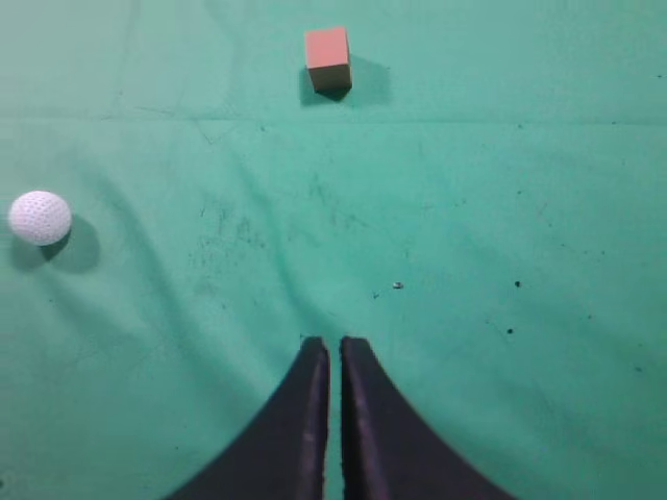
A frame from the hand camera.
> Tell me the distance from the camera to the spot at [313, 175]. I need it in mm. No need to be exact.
381 mm.
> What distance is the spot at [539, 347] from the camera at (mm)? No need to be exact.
322 mm.
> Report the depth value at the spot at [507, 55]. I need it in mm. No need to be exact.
395 mm.
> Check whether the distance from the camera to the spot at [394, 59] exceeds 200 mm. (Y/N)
Y.
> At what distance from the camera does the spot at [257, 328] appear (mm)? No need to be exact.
348 mm.
